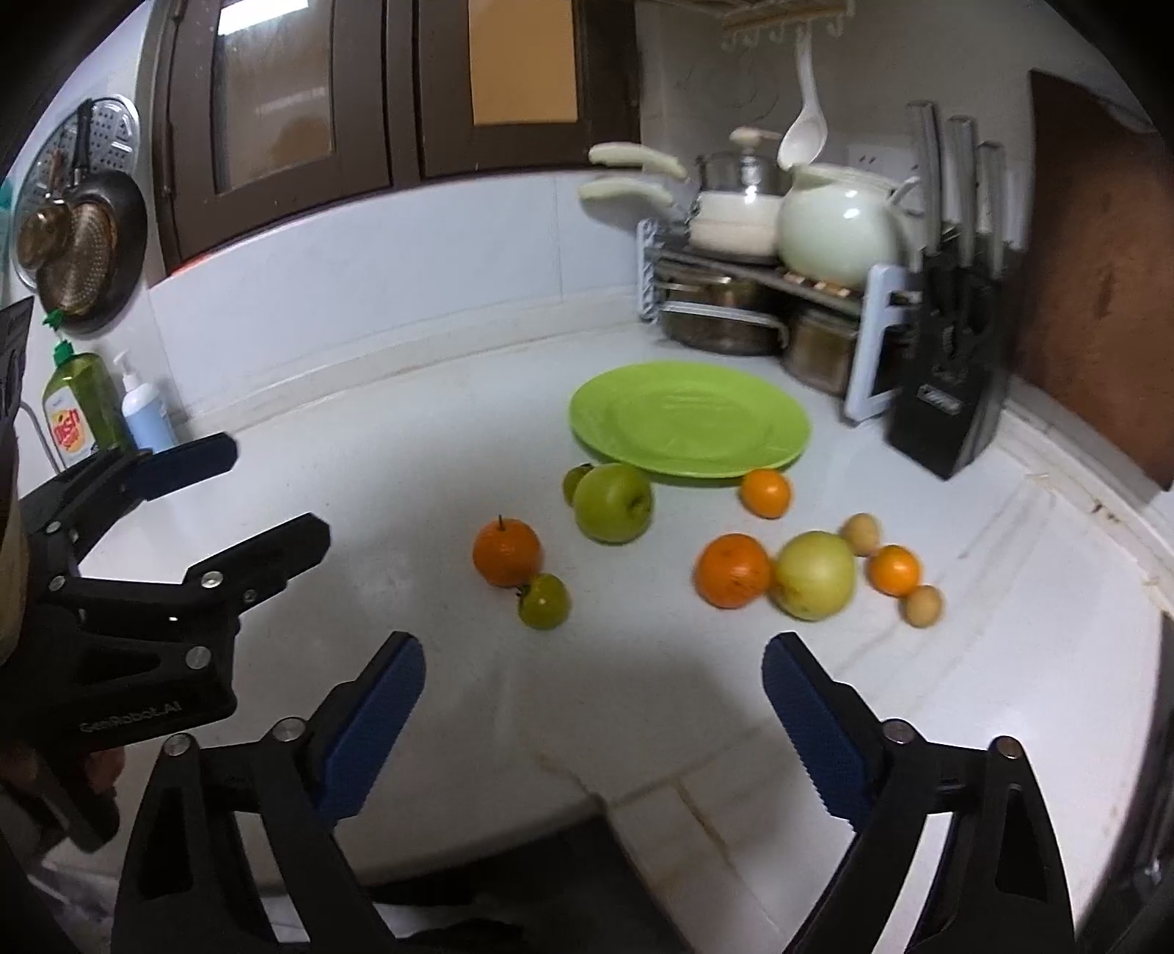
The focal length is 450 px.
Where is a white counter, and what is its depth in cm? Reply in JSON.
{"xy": [412, 470], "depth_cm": 37.4}
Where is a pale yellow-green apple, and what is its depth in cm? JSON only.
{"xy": [815, 577], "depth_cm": 21.4}
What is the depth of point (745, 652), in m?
0.223
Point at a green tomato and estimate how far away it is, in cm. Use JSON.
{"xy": [545, 602], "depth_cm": 23.3}
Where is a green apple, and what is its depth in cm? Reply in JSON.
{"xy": [613, 503], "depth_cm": 26.9}
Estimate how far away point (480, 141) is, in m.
0.486
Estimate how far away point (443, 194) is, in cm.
46.6
